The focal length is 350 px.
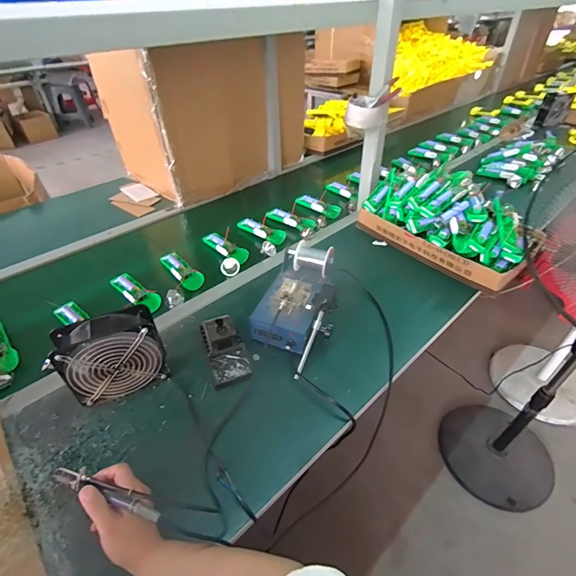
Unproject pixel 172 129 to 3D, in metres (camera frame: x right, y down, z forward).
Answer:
(-0.313, -0.430, 0.948)

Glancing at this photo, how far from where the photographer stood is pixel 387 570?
883 millimetres

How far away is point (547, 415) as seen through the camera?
1.252 metres

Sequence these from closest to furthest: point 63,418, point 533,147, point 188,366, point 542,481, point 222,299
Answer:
point 63,418, point 188,366, point 222,299, point 542,481, point 533,147

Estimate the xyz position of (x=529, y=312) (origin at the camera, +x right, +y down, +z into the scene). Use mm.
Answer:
(1091, 112, 1580)

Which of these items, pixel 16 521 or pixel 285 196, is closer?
pixel 16 521

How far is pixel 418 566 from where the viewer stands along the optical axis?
900mm

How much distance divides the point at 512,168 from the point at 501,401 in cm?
83.2

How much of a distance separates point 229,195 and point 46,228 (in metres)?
0.519

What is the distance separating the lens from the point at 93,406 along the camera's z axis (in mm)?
544

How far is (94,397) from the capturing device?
53.7cm

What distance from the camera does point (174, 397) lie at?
57.5cm

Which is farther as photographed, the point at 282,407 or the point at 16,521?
the point at 282,407

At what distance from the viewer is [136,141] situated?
115.6cm

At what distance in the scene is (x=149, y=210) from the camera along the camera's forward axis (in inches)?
42.46

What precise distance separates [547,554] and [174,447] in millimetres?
1054

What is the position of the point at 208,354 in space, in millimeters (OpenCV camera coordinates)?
(-143, 120, 630)

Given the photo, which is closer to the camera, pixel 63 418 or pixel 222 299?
pixel 63 418

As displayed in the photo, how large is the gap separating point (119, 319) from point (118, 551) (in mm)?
292

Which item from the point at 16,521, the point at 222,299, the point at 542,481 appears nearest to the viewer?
the point at 16,521

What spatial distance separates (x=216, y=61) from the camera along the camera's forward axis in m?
0.865

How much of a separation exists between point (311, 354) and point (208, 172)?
71.6 centimetres

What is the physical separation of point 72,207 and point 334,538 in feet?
3.895
